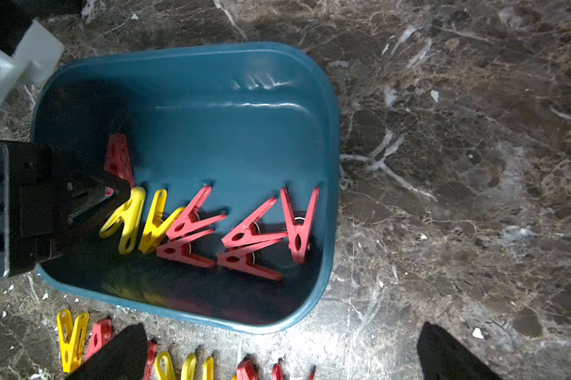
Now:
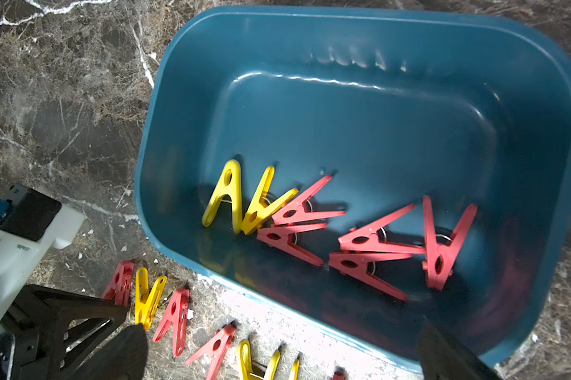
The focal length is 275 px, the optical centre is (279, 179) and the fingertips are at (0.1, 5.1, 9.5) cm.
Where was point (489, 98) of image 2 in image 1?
[310, 100]
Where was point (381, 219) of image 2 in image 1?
[251, 215]
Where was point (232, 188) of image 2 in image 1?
[128, 214]
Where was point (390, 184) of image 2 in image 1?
[257, 183]
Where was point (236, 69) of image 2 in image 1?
[117, 108]
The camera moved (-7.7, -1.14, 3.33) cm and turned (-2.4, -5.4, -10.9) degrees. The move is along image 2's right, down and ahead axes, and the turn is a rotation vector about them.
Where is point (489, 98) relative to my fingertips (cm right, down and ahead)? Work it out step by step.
Match in image 1: (310, 100)
Lens distortion: small
With the camera's turn undone = (310, 100) rotated by (2.4, 5.4, 10.9) degrees = (353, 96)
Disparity in x = 353 - 489 = -136 px
Pixels from centre = 353 - 279 = 74 px
Depth = (focal length * move right - pixels from centre * move ahead) / disparity = (275 * (-7.7) - 74 * 3.33) / (-136) = (-2117.5 - 246.42) / (-136) = -2363.92 / (-136) = 17.4 cm
Right of the camera: about 13.3 cm
Down from the camera: about -4.8 cm
From the fingertips = (right, down, depth) - fingertips = (13.3, -4.8, 17.4) - (0.1, 5.1, 9.5) = (13.2, -9.9, 7.9) cm
Between the fingers? no
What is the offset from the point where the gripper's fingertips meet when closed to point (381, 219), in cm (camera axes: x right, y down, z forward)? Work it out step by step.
Match in image 1: (251, 215)
Lens distortion: small
With the camera's turn undone = (251, 215) rotated by (2.4, 5.4, 10.9) degrees = (272, 200)
Disparity in x = 272 - 381 = -109 px
Pixels from centre = 272 - 279 = -7 px
Depth = (focal length * move right - pixels from centre * move ahead) / disparity = (275 * (-7.7) - (-7) * 3.33) / (-109) = (-2117.5 - (-23.31)) / (-109) = -2094.19 / (-109) = 19.2 cm
Right of the camera: about 7.1 cm
Down from the camera: about 2.6 cm
From the fingertips = (right, down, depth) - fingertips = (7.1, 2.6, 19.2) - (0.1, 5.1, 9.5) = (7.0, -2.5, 9.7) cm
Between the fingers? no
